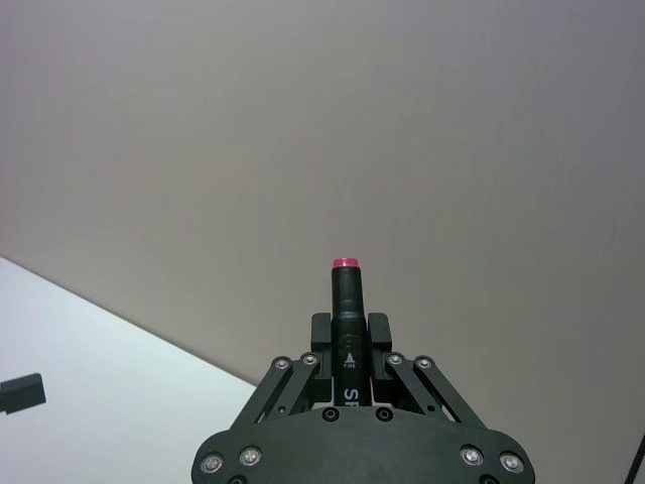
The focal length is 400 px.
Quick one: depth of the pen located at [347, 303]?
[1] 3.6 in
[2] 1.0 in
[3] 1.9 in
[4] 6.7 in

4

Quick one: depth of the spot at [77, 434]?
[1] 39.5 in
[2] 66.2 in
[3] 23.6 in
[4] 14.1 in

4

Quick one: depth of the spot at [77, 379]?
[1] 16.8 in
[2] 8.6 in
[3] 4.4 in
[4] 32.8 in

1

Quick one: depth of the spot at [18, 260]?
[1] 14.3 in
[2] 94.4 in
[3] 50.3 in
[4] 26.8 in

4

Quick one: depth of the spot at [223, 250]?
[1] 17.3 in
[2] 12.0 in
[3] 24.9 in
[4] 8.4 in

1

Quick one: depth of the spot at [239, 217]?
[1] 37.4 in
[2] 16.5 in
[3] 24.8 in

2

